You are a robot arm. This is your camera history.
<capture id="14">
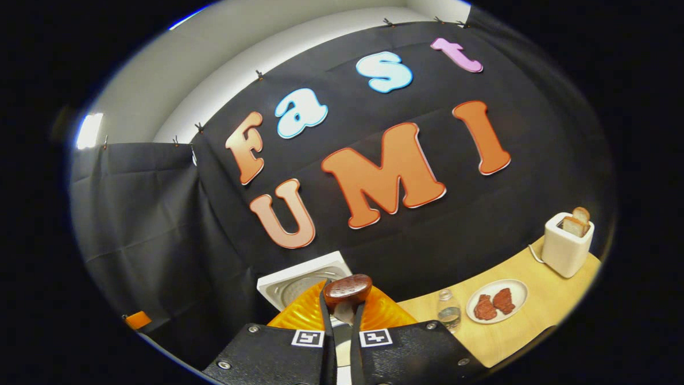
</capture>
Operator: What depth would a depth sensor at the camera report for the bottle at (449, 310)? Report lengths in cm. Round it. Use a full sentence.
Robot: The camera's distance to the bottle at (449, 310) comes out to 27 cm.
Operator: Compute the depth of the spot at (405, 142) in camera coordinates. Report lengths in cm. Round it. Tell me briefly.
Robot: The depth of the spot at (405, 142) is 56 cm.
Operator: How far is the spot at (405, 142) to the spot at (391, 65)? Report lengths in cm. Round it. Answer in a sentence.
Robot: In the real scene, the spot at (405, 142) and the spot at (391, 65) are separated by 38 cm, point to point.
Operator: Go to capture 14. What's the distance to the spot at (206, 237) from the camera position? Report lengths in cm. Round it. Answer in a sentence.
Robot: The estimated depth of the spot at (206, 237) from the camera is 74 cm.
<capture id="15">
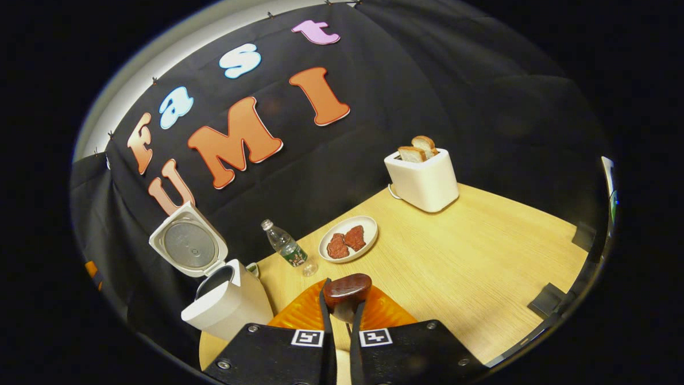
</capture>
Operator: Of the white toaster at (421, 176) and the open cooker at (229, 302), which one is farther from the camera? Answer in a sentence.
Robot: Ranking the open cooker at (229, 302) and the white toaster at (421, 176) by depth, the farther comes out as the white toaster.
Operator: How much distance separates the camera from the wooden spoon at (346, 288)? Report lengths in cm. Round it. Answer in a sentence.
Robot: Along the camera's viewing axis, the wooden spoon at (346, 288) is 10 cm out.
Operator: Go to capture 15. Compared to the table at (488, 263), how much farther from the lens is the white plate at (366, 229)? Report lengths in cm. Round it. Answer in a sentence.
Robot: Relative to the camera, the white plate at (366, 229) is deeper than the table at (488, 263) by 31 cm.
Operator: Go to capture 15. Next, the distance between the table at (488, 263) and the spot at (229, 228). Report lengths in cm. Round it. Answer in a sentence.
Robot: Going straight from the table at (488, 263) to the spot at (229, 228) covers 92 cm.
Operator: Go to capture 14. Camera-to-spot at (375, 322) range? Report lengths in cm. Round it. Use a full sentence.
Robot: The camera's distance to the spot at (375, 322) comes out to 7 cm.
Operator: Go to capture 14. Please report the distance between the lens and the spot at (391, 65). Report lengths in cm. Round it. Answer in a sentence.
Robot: The spot at (391, 65) has a depth from the camera of 54 cm.
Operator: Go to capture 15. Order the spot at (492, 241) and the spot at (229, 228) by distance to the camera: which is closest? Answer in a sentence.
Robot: From the camera's viewpoint, the closer of the spot at (492, 241) and the spot at (229, 228) is the spot at (492, 241).
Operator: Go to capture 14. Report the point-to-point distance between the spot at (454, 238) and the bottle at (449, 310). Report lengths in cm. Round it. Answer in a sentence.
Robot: Between the spot at (454, 238) and the bottle at (449, 310), the distance is 34 cm.
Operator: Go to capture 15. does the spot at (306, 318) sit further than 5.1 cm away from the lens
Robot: yes
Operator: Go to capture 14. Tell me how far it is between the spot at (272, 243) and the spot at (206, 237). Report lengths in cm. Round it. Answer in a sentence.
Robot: The 3D distance between the spot at (272, 243) and the spot at (206, 237) comes to 38 cm.
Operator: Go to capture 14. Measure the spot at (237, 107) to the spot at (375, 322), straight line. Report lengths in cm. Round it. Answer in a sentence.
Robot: The estimated distance from the spot at (375, 322) to the spot at (237, 107) is 109 cm.
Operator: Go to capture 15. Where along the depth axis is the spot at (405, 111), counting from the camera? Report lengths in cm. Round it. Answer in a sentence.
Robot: By my estimate, the spot at (405, 111) is 72 cm from the camera.
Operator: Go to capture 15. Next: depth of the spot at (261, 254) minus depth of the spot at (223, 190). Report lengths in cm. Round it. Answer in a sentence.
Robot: The difference in camera distance, the spot at (261, 254) minus the spot at (223, 190), is 12 cm.
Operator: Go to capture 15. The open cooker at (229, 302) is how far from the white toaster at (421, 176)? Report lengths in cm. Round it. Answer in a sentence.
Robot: Going straight from the white toaster at (421, 176) to the open cooker at (229, 302) covers 51 cm.
